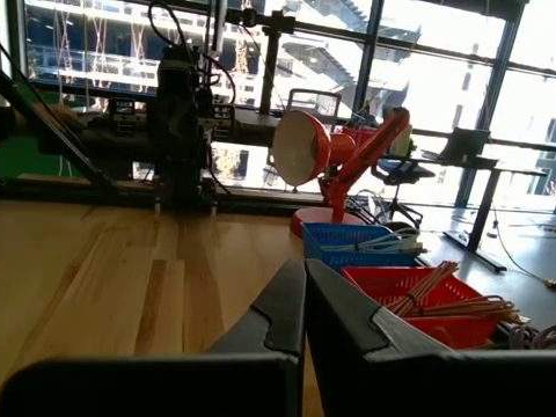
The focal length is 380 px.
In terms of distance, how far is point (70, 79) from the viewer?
10.684 feet

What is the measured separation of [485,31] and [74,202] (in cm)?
456.7

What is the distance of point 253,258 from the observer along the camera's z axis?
582 millimetres

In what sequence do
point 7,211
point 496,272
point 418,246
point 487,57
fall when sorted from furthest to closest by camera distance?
point 487,57 → point 496,272 → point 7,211 → point 418,246

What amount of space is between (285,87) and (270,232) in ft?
10.32

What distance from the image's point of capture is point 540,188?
4.51 m

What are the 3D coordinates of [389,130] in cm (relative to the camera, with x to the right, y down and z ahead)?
(22.2, -15.5, 74.8)

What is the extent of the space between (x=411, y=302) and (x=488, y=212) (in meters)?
3.18

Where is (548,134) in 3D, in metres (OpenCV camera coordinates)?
(3.163, -0.860, 4.391)

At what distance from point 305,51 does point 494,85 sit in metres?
2.18

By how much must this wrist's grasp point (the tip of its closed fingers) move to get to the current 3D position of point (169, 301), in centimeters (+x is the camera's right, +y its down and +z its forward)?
(-13.7, 9.1, 33.0)

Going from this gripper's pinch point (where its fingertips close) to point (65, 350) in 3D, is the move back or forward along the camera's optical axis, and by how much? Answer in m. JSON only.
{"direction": "forward", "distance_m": 0.230}

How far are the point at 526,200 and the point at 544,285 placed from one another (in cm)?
216.2

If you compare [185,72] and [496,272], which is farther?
[496,272]

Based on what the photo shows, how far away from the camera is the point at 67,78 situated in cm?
325.1

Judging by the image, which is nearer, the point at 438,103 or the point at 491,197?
the point at 491,197

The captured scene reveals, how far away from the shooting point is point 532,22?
13.087 feet

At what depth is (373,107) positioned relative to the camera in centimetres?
383.6

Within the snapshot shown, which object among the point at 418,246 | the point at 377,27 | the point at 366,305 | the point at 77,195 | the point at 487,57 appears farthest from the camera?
the point at 487,57

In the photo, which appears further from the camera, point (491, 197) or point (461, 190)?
point (461, 190)

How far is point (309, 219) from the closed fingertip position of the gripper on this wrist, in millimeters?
607

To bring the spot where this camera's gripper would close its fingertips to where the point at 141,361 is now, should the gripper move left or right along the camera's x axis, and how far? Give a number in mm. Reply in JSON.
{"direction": "left", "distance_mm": 22}

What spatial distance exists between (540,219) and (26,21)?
5.57m

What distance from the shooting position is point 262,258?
0.59m

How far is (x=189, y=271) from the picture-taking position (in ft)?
1.68

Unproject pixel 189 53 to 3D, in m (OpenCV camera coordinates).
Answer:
(-0.146, -0.254, 0.611)

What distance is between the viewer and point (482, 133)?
2.78 metres
